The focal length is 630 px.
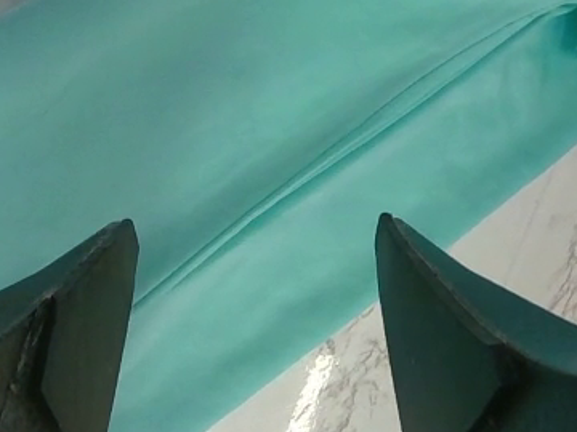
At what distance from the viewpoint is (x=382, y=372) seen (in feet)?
1.274

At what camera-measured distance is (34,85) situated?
20.5 cm

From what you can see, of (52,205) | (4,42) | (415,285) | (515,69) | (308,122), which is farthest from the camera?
(515,69)

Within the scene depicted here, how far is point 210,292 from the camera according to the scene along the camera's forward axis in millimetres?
287

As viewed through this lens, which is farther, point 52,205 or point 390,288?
point 52,205

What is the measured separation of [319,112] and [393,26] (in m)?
0.051

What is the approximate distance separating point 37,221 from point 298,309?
14.2 cm

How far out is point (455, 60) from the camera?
303mm

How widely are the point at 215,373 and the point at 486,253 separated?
183 millimetres

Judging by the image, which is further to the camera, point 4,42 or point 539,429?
point 4,42

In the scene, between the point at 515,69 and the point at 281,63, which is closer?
the point at 281,63

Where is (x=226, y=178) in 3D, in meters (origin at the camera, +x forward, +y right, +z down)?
(0.264, -0.026, -0.016)

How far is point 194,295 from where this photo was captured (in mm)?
284

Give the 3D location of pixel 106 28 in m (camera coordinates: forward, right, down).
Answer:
(0.209, -0.063, -0.065)

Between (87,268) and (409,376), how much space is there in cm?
6.2

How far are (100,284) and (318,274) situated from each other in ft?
0.675

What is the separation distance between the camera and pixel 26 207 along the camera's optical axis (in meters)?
0.223

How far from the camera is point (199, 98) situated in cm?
24.0

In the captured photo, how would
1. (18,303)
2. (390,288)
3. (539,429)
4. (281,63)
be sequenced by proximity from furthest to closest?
(281,63) > (390,288) > (18,303) > (539,429)

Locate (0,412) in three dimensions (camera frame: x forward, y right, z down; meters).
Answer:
(0.074, -0.034, 0.023)

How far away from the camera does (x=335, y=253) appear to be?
31.5 centimetres

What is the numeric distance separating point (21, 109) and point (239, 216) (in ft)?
0.342

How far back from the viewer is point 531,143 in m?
0.357
